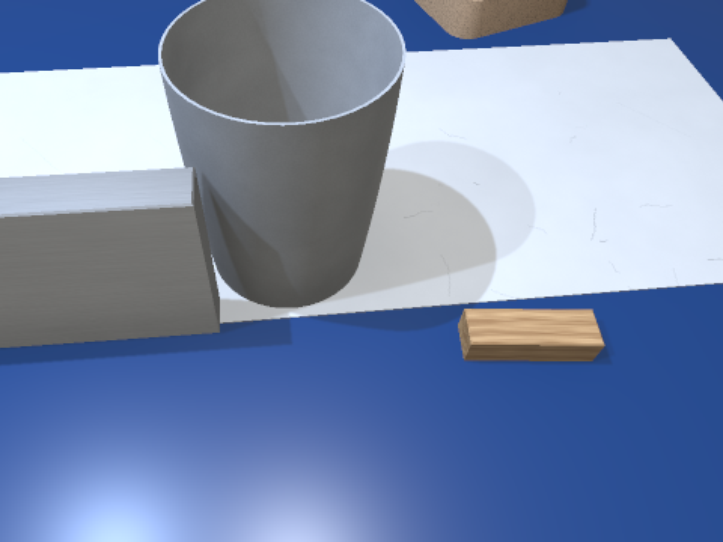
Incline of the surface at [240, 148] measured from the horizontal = 89 degrees
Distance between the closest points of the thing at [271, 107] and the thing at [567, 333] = 5.6 centimeters
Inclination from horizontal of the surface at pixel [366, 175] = 87 degrees
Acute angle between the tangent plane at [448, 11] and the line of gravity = 0 degrees
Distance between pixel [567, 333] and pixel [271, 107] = 17.8 centimeters
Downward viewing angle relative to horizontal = 53 degrees
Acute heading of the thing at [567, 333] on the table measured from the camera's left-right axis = 3 degrees
